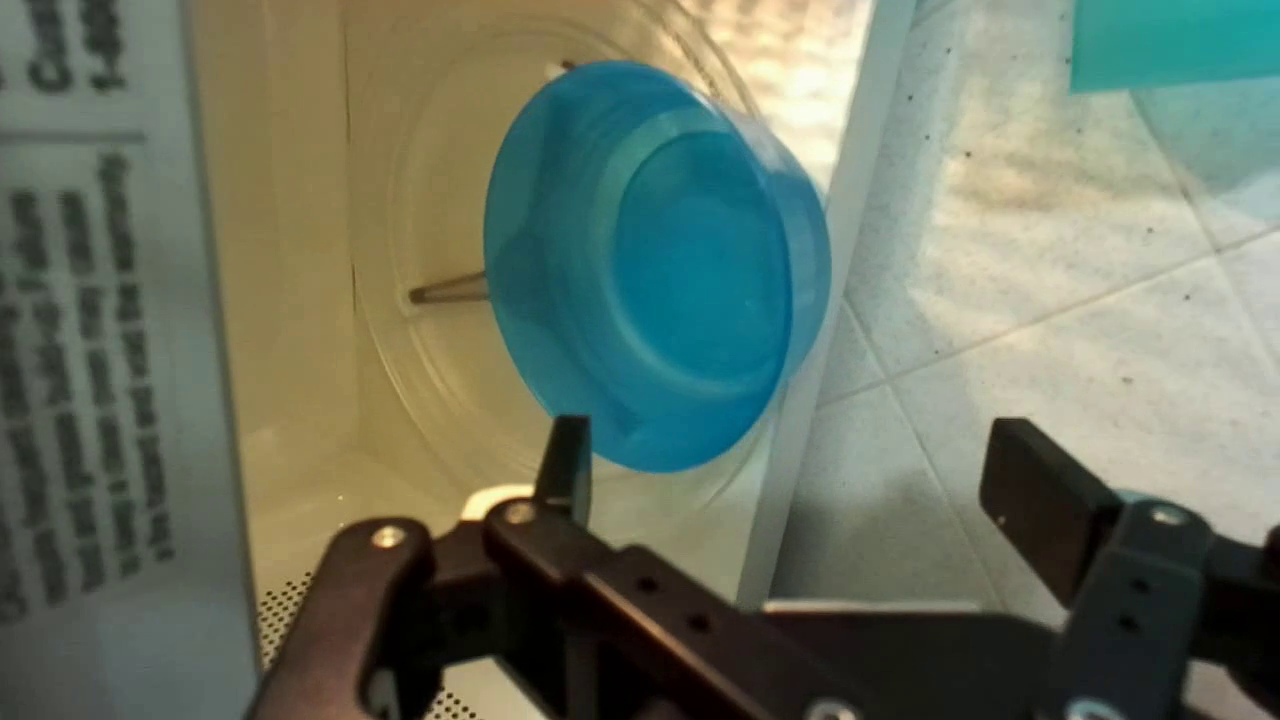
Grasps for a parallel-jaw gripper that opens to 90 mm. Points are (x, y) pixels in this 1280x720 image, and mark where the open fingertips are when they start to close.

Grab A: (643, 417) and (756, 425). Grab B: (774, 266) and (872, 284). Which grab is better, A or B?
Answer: B

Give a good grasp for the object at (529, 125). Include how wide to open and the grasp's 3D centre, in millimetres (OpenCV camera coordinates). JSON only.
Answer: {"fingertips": [[678, 356], [715, 484]], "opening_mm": 50, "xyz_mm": [19, 22, 269]}

